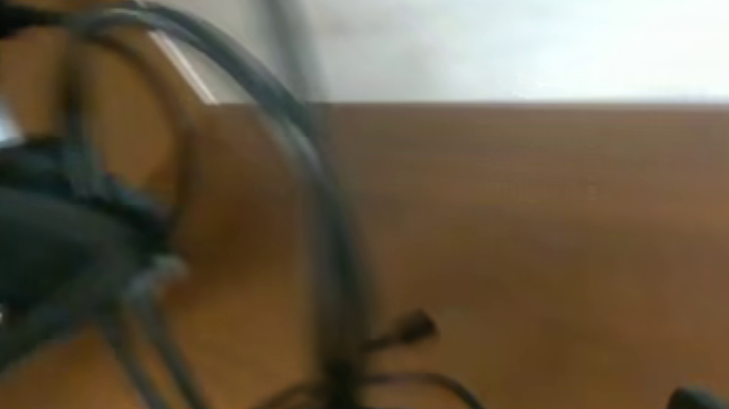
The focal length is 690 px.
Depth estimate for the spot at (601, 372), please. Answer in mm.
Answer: Approximately 517 mm.
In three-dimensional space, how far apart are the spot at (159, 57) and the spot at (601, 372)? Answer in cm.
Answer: I get 84.1 cm.
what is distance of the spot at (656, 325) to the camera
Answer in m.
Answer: The depth is 0.521 m.
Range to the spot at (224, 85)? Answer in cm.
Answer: Around 111.0 cm.
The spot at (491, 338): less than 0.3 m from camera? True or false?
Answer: False
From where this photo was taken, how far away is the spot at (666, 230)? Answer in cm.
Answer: The camera is 57.3 cm from the spot at (666, 230).
